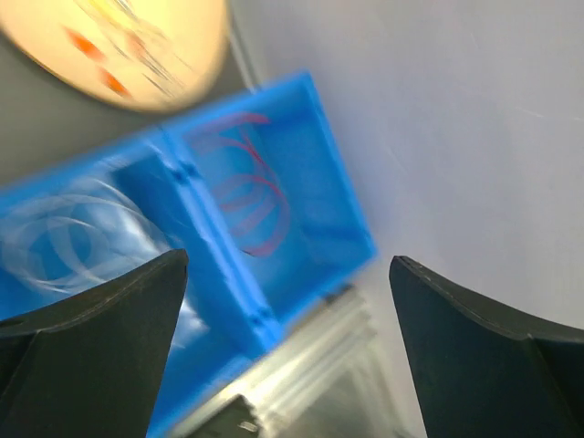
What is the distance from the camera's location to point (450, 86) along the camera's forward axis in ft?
0.983

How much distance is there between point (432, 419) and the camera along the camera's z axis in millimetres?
104

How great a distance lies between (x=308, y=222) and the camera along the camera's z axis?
1.427 ft

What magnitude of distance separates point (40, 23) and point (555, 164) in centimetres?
42.2

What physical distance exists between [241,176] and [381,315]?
282 mm

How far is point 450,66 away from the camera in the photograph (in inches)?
11.53

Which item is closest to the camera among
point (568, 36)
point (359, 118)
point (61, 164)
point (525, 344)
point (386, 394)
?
point (525, 344)

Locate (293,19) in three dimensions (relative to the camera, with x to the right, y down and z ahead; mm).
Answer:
(0, -221, 395)

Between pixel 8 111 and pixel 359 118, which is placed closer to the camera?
pixel 8 111

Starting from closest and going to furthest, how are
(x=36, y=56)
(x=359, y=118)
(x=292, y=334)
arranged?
(x=36, y=56) < (x=359, y=118) < (x=292, y=334)

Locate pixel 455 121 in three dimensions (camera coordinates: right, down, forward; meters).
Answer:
(0.141, -0.084, 0.309)

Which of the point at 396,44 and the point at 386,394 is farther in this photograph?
the point at 386,394

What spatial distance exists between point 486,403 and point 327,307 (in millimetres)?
431

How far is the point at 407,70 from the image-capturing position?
12.68 inches

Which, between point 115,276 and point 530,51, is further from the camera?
point 115,276

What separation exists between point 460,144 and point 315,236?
0.642 ft

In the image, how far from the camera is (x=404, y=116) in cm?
34.5

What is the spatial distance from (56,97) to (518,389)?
0.376 metres

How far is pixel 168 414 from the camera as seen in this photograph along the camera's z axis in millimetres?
318

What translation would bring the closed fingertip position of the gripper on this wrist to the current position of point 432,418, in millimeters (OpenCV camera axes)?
(44, 40, -46)

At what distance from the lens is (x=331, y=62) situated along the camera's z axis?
38.1cm

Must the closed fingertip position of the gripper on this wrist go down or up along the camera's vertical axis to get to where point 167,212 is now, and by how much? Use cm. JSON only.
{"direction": "up", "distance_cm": 2.4}

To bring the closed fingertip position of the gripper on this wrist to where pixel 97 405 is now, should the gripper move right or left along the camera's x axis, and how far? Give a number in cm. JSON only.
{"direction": "left", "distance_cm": 4.3}

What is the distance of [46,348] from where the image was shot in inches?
2.56

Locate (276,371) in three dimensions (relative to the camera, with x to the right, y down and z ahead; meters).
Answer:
(-0.021, 0.193, 0.448)

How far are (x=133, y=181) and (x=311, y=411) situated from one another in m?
0.373

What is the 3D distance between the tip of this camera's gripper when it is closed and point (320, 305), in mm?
360
